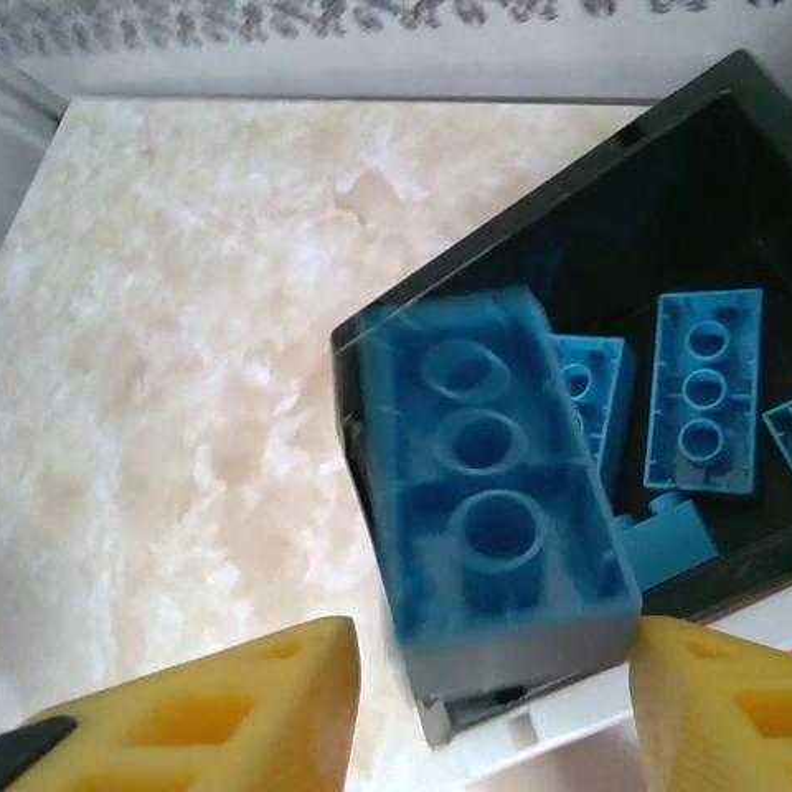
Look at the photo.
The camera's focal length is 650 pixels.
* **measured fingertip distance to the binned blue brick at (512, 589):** 0.7 inches
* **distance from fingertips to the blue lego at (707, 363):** 5.4 inches
